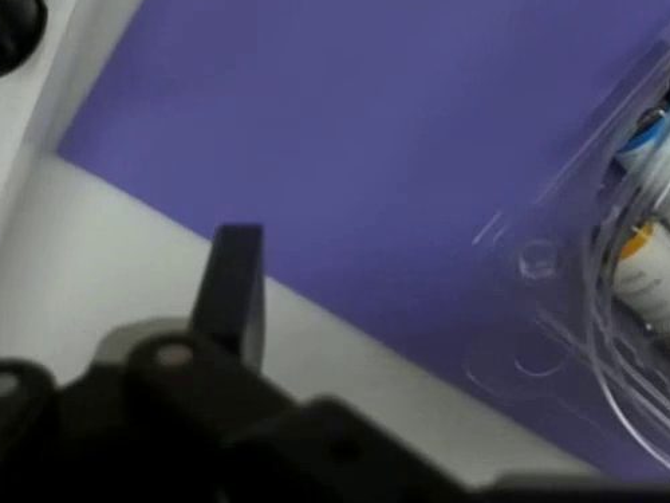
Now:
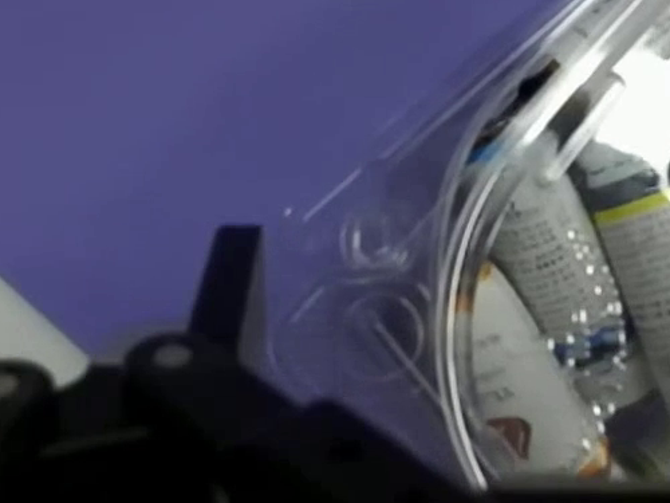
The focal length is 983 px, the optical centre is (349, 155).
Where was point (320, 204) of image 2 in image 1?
[520, 203]
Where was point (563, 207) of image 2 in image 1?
out of view
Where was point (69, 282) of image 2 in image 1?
[352, 292]
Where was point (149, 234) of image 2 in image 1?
[399, 249]
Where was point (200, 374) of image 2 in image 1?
on the gripper
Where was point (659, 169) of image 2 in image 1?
out of view
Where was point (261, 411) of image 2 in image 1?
on the gripper
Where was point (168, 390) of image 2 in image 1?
on the gripper
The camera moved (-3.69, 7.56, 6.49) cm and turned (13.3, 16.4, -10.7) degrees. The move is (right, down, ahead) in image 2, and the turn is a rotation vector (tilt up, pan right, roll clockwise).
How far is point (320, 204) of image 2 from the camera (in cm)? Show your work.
In image 1: (520, 203)
Lens distortion: small
With the camera's turn undone = (520, 203) rotated by (-13.3, -16.4, 10.7) degrees = (204, 443)
Disparity in y = 443 - 204 = 239 px
Pixels from centre = 443 - 155 = 288 px
Depth = (focal length × move down - pixels from centre × move ahead) / disparity = (983 × 7.56 - 288 × 6.49) / 239 = (7431.48 - 1869.12) / 239 = 5562.36 / 239 = 23.3 cm
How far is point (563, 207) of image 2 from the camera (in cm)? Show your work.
In image 1: out of view, so can't triangulate
Depth by eye ≈ 22.7 cm
